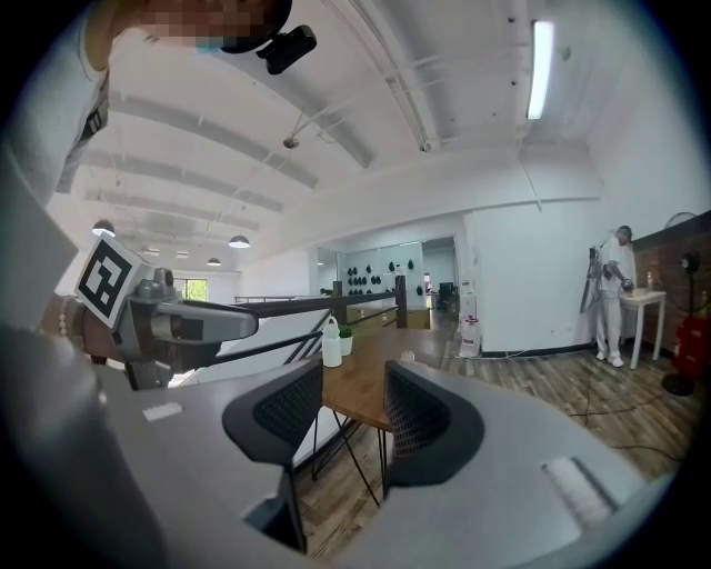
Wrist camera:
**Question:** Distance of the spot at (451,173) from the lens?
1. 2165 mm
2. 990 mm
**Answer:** 1

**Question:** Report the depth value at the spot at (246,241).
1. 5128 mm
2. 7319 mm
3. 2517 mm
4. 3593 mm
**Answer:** 4

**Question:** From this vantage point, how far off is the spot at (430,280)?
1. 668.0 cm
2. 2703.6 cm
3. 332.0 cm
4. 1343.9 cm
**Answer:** 1

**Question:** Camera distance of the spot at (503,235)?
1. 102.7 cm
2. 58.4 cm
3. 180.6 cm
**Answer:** 3

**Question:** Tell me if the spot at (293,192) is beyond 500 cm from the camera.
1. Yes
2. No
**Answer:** 2

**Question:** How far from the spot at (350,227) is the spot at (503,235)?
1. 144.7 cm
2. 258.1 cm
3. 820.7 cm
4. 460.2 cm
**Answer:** 2

